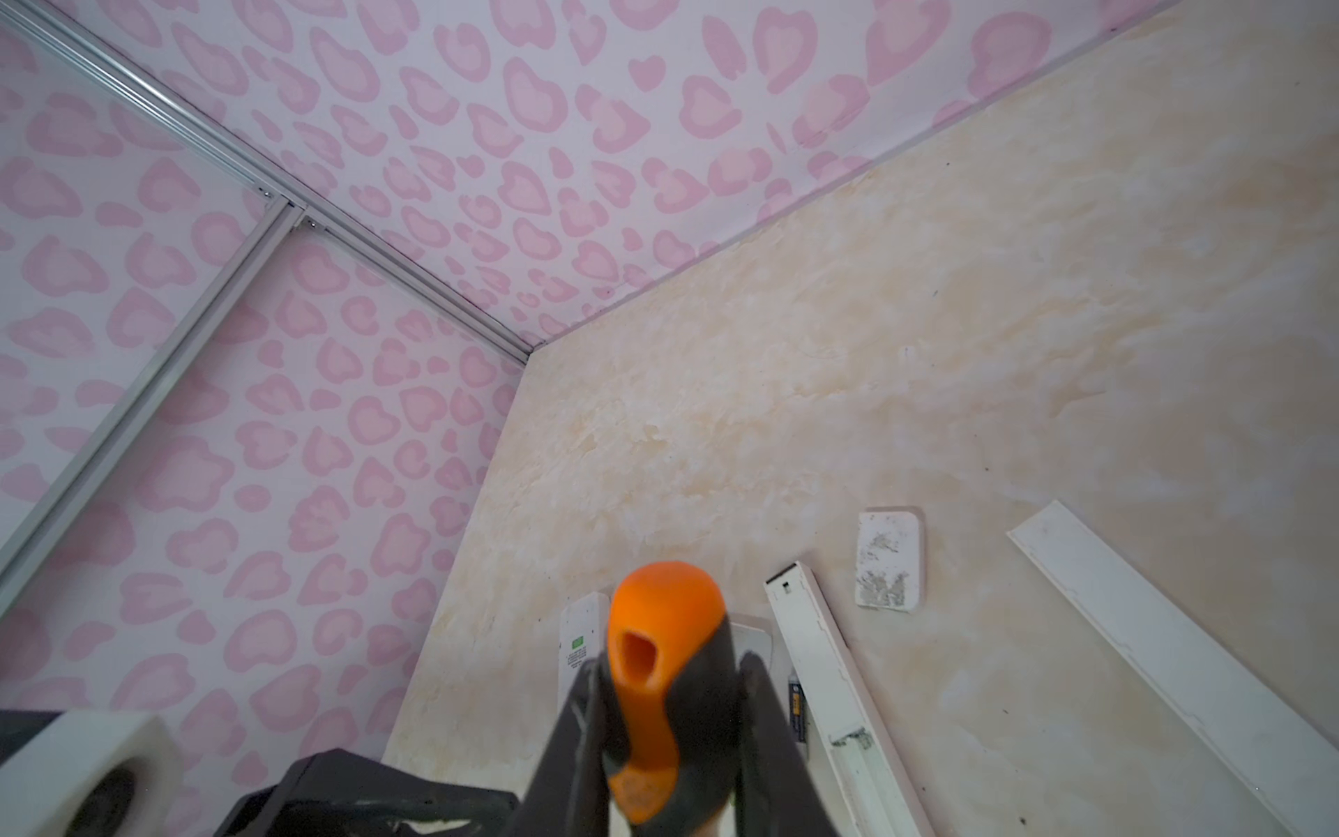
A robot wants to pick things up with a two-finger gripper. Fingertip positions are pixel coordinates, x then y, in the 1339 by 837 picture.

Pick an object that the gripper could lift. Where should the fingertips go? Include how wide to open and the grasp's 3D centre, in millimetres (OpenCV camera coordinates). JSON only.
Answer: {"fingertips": [[846, 559], [946, 566]], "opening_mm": 58, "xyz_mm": [138, 82, 286]}

